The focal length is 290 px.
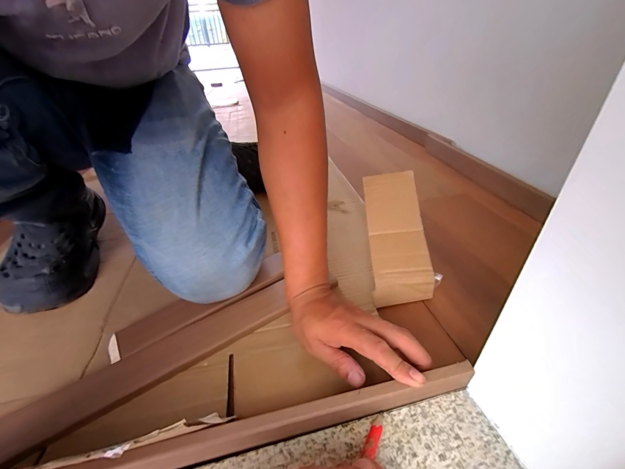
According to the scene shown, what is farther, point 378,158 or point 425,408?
point 378,158

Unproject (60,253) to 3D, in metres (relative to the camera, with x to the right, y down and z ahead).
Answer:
(-0.386, 0.029, 0.440)

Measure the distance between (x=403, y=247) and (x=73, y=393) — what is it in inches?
17.20

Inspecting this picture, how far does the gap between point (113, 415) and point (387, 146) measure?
92.1cm

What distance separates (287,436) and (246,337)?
0.14 meters

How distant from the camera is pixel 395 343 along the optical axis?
0.29 meters

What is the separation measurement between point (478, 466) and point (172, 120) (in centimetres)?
47.0

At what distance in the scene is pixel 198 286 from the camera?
32.6 cm

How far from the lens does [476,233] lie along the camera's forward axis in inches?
21.26

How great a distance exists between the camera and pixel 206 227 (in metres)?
0.32

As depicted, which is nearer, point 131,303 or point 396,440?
point 396,440

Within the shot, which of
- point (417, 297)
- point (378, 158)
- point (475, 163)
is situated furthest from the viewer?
point (378, 158)

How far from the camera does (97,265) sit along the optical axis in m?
0.49

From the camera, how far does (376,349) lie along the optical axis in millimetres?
274

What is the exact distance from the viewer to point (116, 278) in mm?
459

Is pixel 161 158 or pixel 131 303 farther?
pixel 131 303

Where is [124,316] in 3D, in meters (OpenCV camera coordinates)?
(-0.263, 0.115, 0.404)

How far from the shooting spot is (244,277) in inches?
13.87

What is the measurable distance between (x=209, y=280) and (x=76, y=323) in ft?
0.77

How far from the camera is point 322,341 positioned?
30.6 centimetres

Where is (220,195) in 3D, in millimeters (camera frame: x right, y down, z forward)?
(-112, -48, 350)

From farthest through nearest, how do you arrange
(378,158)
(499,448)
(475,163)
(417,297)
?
(378,158)
(475,163)
(417,297)
(499,448)

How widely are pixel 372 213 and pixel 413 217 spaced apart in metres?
0.06
